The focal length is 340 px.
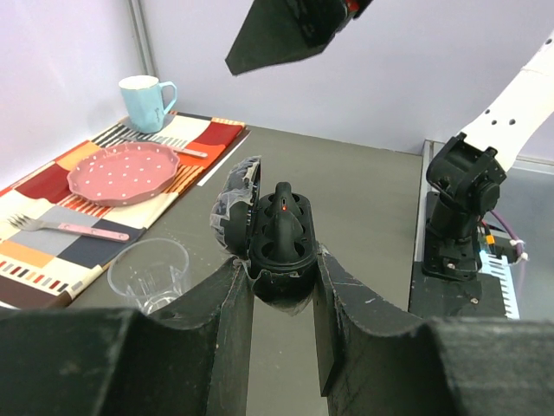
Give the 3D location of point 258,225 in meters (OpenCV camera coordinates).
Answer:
(-0.009, 0.006, 0.126)

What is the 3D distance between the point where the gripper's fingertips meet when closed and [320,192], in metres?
0.475

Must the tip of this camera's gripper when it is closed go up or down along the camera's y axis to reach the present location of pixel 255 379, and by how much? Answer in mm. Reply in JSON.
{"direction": "down", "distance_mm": 161}

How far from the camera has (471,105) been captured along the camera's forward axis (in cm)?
68.5

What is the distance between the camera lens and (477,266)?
468mm

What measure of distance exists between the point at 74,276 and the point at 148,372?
1.644 feet

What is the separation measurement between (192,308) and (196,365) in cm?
3.0

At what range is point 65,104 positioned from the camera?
2.344ft

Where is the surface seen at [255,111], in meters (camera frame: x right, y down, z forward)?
(-0.066, -0.249, 0.869)

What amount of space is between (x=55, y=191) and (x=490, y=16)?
83.4 cm

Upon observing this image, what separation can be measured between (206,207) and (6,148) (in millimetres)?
404

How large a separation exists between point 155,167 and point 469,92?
2.107 ft

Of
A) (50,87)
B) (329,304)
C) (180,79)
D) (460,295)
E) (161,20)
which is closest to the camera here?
(329,304)

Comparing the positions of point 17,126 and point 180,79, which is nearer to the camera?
point 17,126

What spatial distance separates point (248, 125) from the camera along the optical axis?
827 mm

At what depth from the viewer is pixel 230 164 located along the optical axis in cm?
68.9

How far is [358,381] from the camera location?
57mm

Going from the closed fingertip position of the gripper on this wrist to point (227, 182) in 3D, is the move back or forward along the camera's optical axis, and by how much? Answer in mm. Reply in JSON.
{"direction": "back", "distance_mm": 27}

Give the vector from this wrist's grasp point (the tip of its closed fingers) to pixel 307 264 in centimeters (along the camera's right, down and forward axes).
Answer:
(0.8, 0.0, -3.7)

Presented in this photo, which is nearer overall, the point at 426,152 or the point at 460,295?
the point at 460,295

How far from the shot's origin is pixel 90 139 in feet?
2.474

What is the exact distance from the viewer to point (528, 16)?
0.573 m

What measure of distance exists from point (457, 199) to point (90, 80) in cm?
78.6

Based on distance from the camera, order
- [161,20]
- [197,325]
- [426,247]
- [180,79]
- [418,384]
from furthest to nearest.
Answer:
[180,79] → [161,20] → [426,247] → [197,325] → [418,384]

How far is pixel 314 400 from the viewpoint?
341 mm

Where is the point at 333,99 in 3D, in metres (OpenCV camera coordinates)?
(0.120, -0.251, 0.776)

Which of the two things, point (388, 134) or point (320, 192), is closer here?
point (320, 192)
